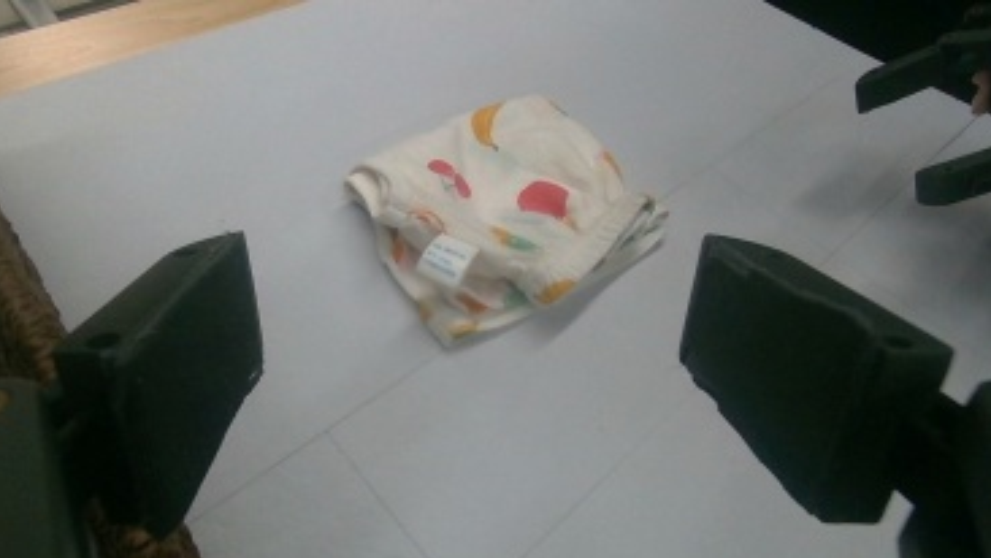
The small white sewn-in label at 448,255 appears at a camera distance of 26.8 cm.
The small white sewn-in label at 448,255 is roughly 2.1 cm across.
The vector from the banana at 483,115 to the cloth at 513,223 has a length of 8.4 cm.
